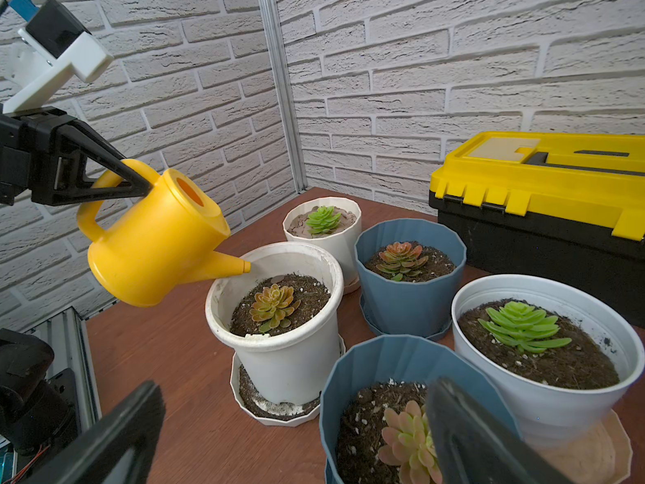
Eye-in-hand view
Input: How far back from the lens is the succulent at (272,306)?
1: 1173 millimeters
2: 635 millimeters
3: 344 millimeters
Output: 3
Input: How far back from the lens is the point at (265,382)?
1: 597 millimeters
2: 326 millimeters
Output: 2
Input: How far back from the lens is the point at (623,286)?
1: 374 millimeters
2: 222 millimeters
Output: 1
Input: How far back from the lens is the point at (258,254)?
1: 578 millimeters
2: 401 millimeters
3: 192 millimeters
4: 278 millimeters
Output: 2
Input: How far back from the lens is the point at (427,356)?
1: 265 millimeters
2: 122 millimeters
3: 56 millimeters
4: 26 millimeters
Output: 1
